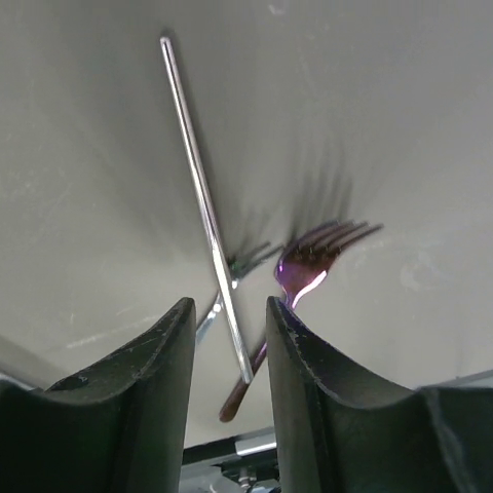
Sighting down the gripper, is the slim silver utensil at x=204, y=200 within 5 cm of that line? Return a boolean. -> true
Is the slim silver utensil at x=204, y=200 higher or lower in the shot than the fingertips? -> In the shot, the slim silver utensil at x=204, y=200 appears higher than the fingertips.
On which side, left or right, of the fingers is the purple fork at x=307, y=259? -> I'd say right.
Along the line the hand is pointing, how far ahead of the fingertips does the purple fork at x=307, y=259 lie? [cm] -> 2.3 cm in the pointing direction.
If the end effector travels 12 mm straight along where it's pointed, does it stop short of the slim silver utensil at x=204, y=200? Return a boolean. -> true
